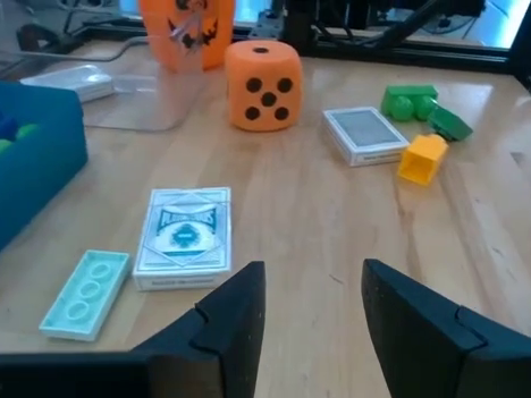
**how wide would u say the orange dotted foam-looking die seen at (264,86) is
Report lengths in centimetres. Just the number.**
8

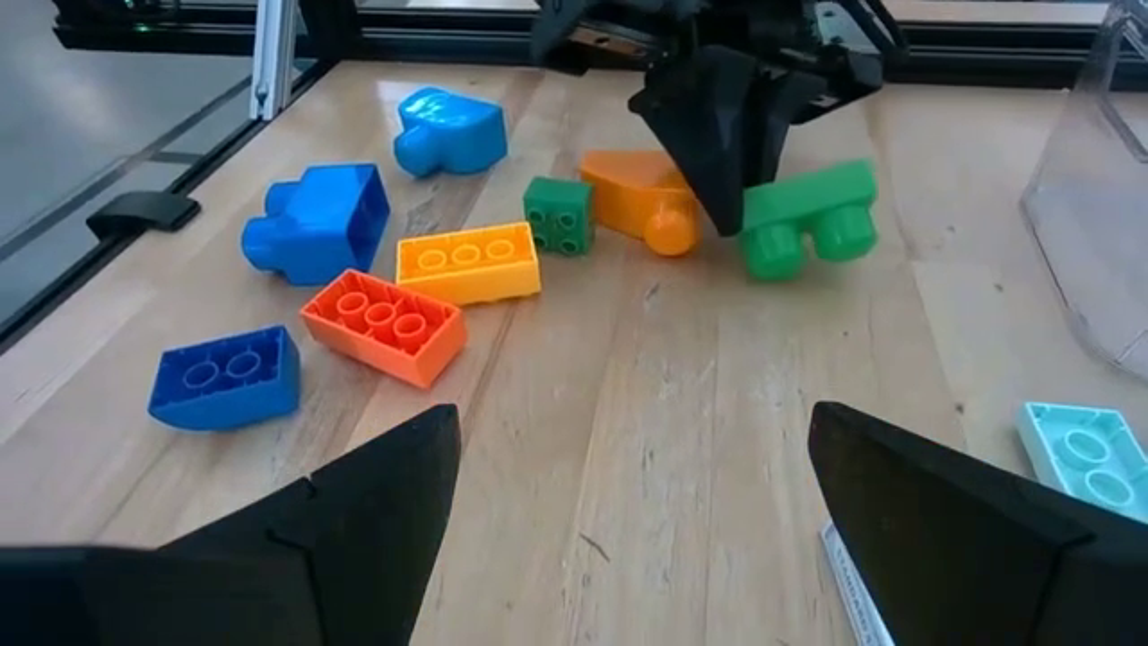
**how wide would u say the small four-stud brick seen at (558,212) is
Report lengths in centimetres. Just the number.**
3

